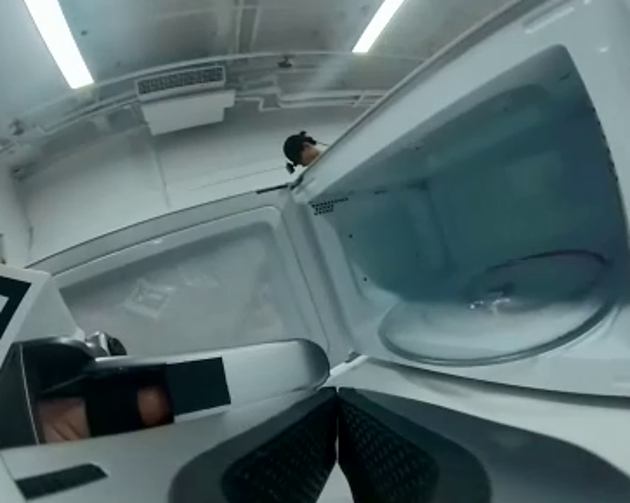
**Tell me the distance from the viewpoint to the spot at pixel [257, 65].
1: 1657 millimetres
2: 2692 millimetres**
2

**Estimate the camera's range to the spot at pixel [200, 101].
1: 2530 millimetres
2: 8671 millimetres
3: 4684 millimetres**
1

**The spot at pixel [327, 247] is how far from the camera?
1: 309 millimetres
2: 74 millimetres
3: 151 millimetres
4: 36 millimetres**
1

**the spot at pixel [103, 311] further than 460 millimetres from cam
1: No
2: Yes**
1

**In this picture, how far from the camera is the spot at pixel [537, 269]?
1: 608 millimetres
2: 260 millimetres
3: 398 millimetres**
2

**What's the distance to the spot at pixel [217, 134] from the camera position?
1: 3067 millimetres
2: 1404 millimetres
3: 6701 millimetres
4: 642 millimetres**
1

